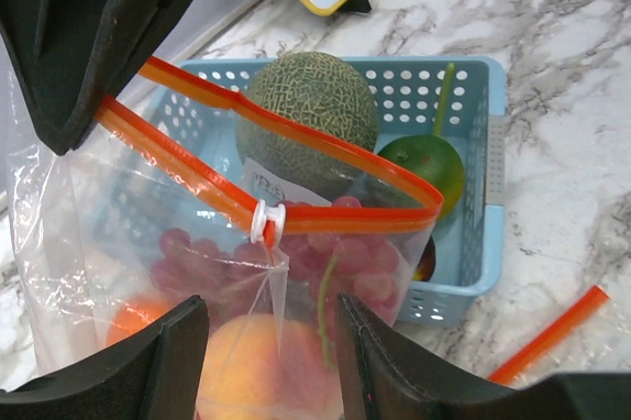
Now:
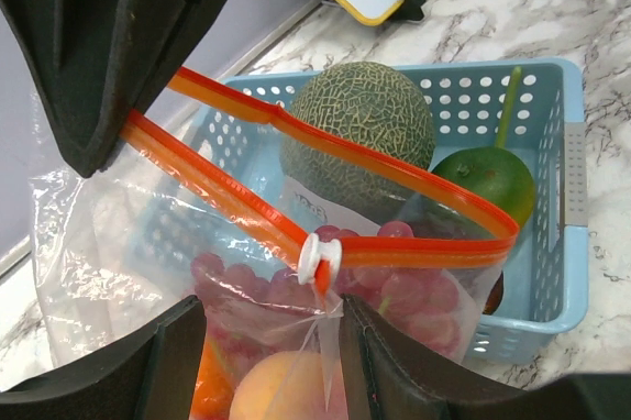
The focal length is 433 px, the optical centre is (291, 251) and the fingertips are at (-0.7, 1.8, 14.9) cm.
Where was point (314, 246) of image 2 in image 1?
[262, 208]
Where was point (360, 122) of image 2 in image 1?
[310, 109]
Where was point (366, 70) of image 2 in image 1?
[316, 61]
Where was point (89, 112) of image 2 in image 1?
[66, 97]
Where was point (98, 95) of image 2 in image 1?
[76, 82]
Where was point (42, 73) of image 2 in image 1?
[21, 59]
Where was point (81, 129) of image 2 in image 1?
[58, 111]
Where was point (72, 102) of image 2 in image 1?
[50, 87]
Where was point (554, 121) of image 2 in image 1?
[481, 113]
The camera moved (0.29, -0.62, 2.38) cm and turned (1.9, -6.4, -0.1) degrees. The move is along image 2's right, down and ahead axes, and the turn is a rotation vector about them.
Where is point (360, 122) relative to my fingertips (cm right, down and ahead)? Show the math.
Same point in image 1: (310, 109)
Lens distortion: small
Corrected for the turn = (310, 109) rotated by (-1.9, 6.4, 0.1) degrees = (359, 123)
Parallax in x = 359 − 360 = -1 px, too small to triangulate
Depth by eye ≈ 28.0 cm
Right of the camera = (x − centre x) × depth ÷ focal length = (360 − 291) × 28.0 ÷ 433 = 4.5 cm
Down from the camera = (y − centre y) × depth ÷ focal length = (122 − 251) × 28.0 ÷ 433 = -8.3 cm
Offset = (right, down, depth) − fingertips = (4.5, -8.3, 28.0) − (-0.7, 1.8, 14.9) = (5.2, -10.1, 13.1) cm
Would closing now pinch that exact spot? no
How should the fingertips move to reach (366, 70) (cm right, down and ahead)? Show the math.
Same point in image 1: (316, 61)
Lens distortion: small
Corrected for the turn = (316, 61) rotated by (-1.9, 6.4, 0.1) degrees = (365, 76)
Parallax in y = 76 − 70 = 6 px, too small to triangulate
Depth by eye ≈ 29.4 cm
Right of the camera = (x − centre x) × depth ÷ focal length = (366 − 291) × 29.4 ÷ 433 = 5.1 cm
Down from the camera = (y − centre y) × depth ÷ focal length = (70 − 251) × 29.4 ÷ 433 = -12.3 cm
Offset = (right, down, depth) − fingertips = (5.1, -12.3, 29.4) − (-0.7, 1.8, 14.9) = (5.8, -14.1, 14.5) cm
Would closing now pinch that exact spot? no
